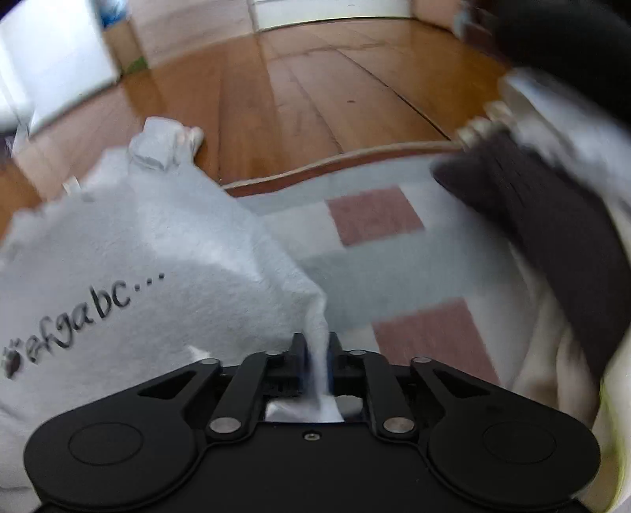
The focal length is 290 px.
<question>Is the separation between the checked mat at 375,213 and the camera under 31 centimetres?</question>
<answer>Yes.</answer>
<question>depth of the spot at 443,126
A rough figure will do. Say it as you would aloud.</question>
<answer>Thirty centimetres.</answer>
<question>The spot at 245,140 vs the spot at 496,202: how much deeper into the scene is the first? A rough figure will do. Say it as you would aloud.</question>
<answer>Sixteen centimetres.</answer>
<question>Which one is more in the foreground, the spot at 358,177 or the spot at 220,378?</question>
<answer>The spot at 220,378.</answer>
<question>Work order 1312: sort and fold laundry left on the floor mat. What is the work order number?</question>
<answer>1312</answer>
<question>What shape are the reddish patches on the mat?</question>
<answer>The reddish patches are roughly rectangular.</answer>
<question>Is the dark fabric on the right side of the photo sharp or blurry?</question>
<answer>Blurry</answer>
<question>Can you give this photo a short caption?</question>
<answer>Gripper holding pale printed fabric</answer>
